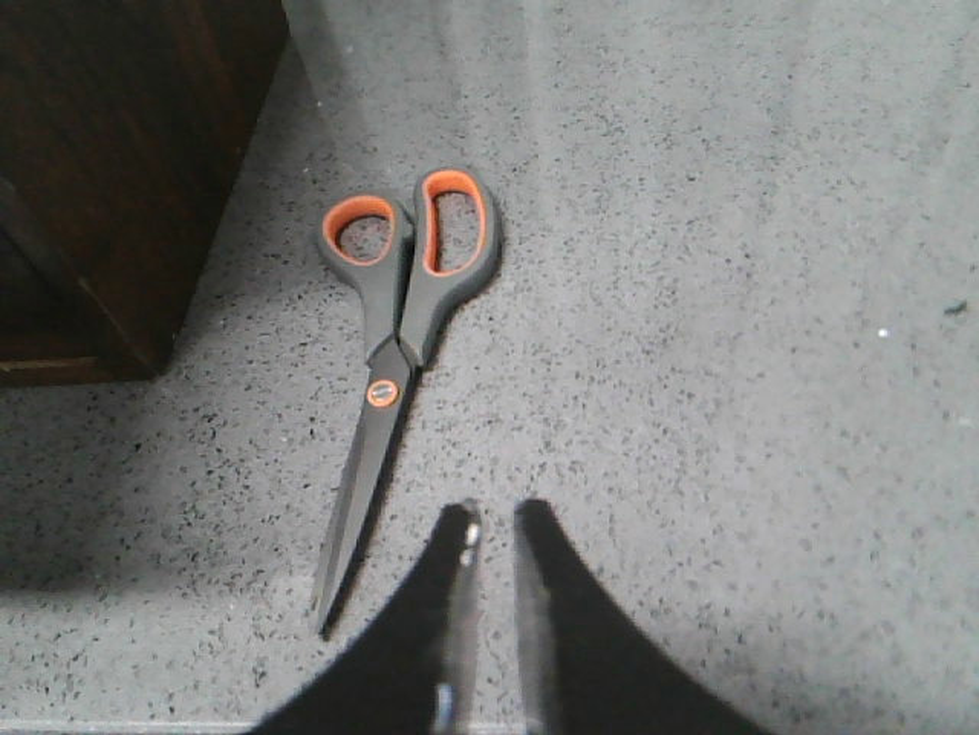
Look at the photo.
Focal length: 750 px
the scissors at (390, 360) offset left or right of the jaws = 0.04 metres left
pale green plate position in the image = not in this picture
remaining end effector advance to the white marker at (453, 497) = not found
